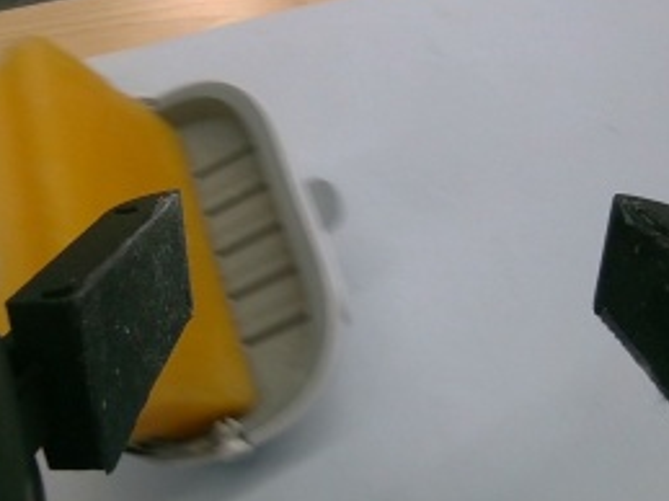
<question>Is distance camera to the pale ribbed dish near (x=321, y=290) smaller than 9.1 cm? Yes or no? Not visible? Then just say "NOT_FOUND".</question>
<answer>No.</answer>
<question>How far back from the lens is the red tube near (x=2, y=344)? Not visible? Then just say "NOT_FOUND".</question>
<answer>NOT_FOUND</answer>
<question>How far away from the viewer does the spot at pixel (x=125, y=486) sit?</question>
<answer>Approx. 19.6 cm.</answer>
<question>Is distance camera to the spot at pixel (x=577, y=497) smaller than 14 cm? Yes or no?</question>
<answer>No.</answer>
